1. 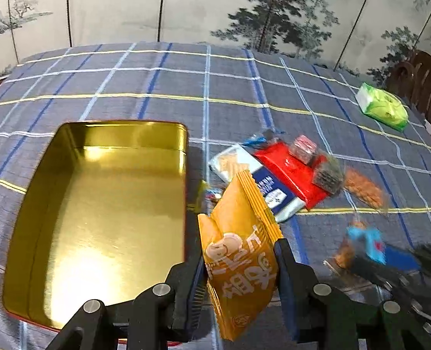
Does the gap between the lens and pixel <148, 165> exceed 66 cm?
Nope.
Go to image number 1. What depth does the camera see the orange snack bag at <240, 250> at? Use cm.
9.0 cm.
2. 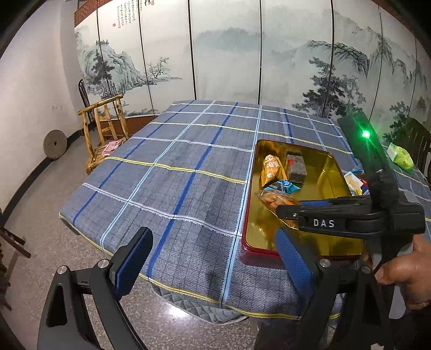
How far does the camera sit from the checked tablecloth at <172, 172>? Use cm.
33.5 cm.
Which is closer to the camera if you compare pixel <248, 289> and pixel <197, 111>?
Pixel <248, 289>.
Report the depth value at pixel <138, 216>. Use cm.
25.5 cm.
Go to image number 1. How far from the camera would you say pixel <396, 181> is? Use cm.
34.7 cm.
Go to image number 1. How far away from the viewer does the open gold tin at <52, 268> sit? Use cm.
19.4 cm.
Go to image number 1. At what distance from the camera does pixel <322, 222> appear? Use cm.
27.4 cm.
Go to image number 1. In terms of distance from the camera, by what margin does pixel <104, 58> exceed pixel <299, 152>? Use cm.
17.5 cm.
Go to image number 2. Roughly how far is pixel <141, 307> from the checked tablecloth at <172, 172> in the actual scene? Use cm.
73.6 cm.
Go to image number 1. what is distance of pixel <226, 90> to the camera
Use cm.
43.7 cm.
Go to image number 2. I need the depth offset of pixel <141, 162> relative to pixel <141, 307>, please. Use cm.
-22.3 cm.
